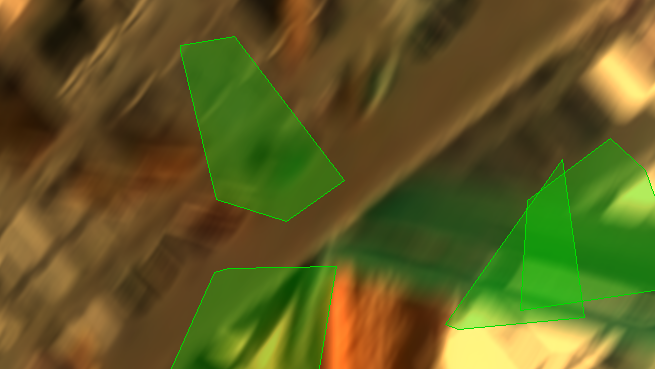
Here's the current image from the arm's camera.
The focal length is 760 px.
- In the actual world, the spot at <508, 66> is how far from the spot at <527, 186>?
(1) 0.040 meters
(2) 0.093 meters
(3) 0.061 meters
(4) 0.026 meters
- 2
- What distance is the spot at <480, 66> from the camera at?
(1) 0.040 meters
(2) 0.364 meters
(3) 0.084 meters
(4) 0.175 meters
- 3
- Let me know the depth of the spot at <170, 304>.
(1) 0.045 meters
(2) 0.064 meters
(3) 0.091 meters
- 3
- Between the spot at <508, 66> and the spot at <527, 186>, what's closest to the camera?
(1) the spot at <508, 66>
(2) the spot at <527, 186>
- 1
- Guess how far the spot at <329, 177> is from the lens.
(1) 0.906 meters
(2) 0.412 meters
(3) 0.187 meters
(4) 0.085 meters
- 4
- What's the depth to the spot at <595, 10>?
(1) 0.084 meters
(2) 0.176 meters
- 1
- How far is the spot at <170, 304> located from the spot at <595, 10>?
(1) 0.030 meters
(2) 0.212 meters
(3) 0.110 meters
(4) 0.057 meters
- 4
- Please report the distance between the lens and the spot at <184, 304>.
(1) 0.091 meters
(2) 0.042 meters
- 1
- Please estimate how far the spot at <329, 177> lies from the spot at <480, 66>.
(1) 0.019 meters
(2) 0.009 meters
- 1
